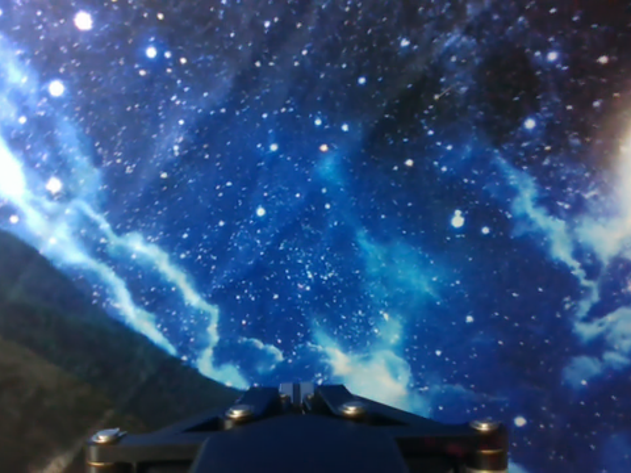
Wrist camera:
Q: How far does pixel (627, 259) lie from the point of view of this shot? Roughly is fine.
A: 38 centimetres
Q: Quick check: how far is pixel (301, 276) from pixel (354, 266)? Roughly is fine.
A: 3 centimetres
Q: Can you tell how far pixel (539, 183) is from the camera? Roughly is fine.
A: 36 centimetres
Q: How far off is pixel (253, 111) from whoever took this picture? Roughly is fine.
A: 34 centimetres
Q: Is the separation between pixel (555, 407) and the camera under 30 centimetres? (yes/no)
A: no
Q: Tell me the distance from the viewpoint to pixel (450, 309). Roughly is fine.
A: 38 centimetres
